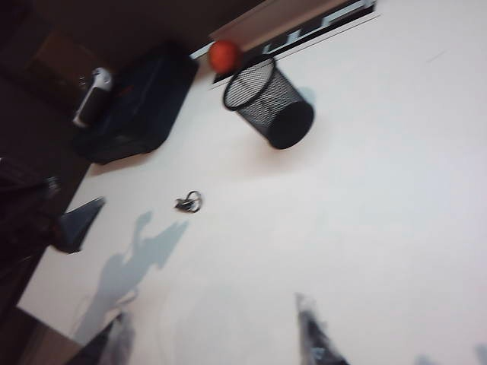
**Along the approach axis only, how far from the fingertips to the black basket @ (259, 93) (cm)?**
35.1 cm

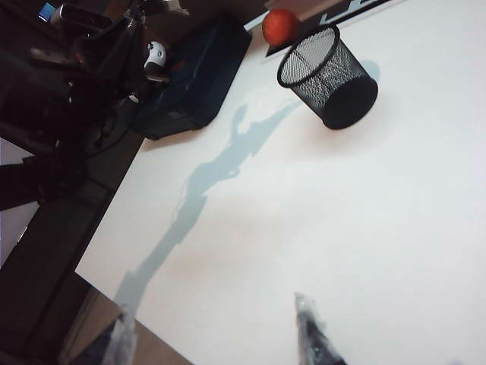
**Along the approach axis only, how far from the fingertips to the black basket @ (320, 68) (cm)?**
33.7 cm

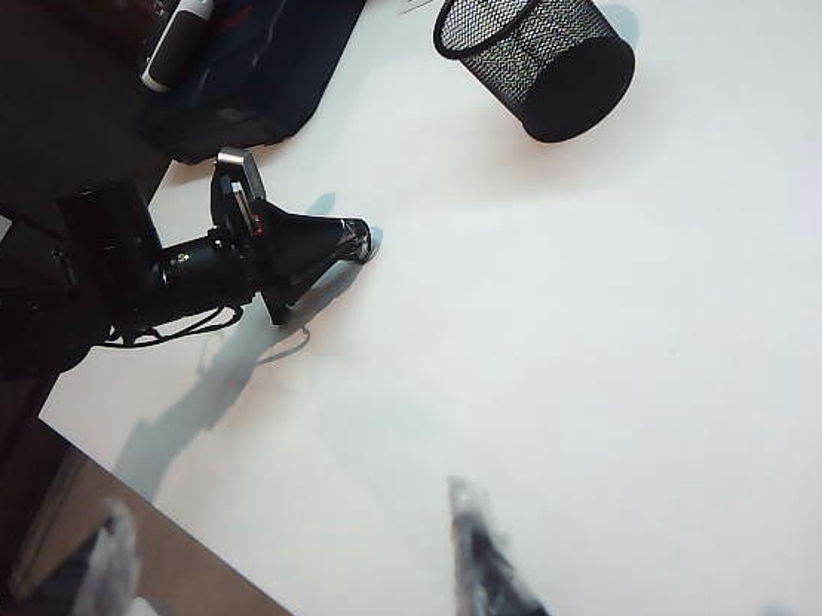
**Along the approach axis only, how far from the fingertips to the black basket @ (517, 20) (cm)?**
33.4 cm

